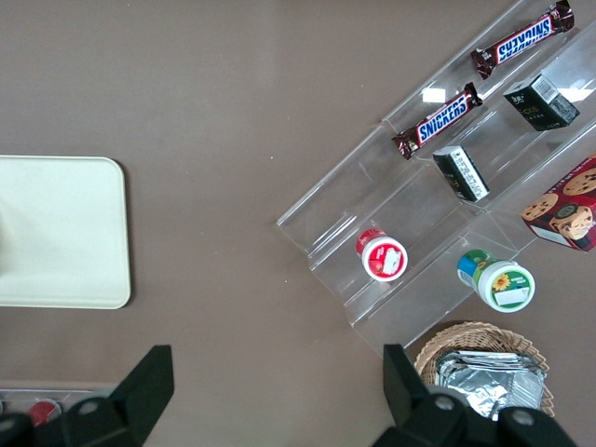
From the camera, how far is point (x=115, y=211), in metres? Its depth is about 0.616 m.
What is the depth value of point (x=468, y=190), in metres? About 0.449 m.
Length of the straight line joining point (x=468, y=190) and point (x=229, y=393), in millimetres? Straight line: 529 mm.
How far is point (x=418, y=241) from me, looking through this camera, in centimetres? 61.1 cm or so.
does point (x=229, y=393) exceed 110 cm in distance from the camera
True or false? False
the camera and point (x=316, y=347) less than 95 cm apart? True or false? True
